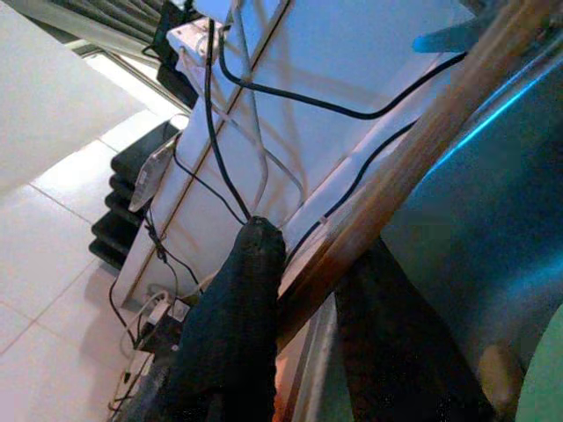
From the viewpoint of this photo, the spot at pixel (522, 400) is 0.275 m away.
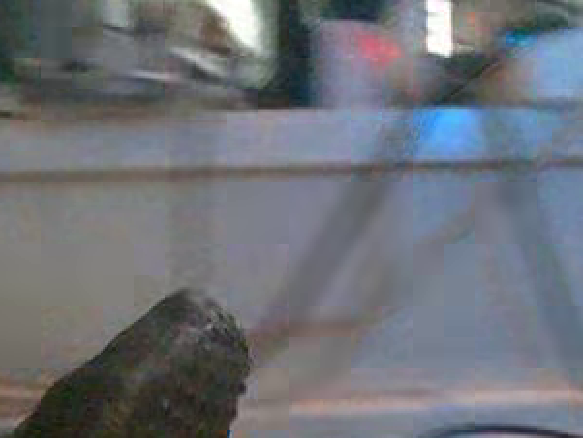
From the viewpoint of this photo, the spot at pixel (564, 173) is 0.493 m away.
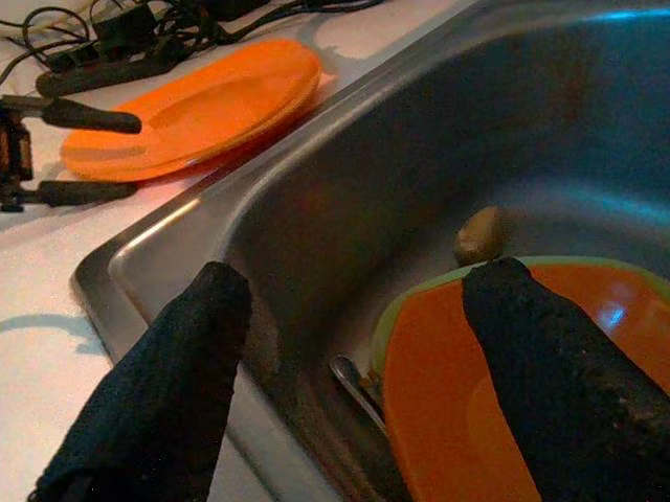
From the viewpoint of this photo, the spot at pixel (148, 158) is 0.310 m away.
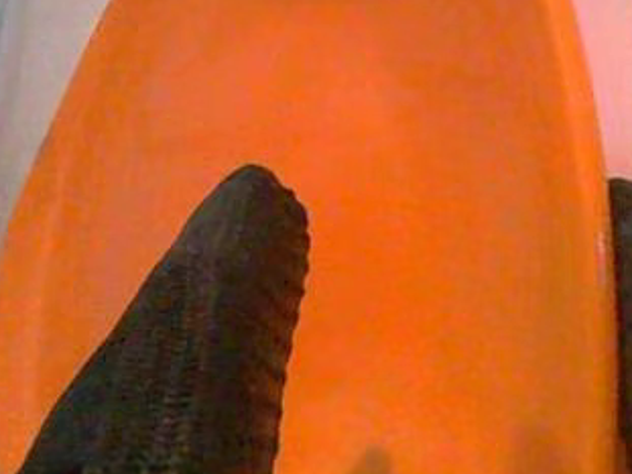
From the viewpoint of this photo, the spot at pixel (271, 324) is 0.083 m away.
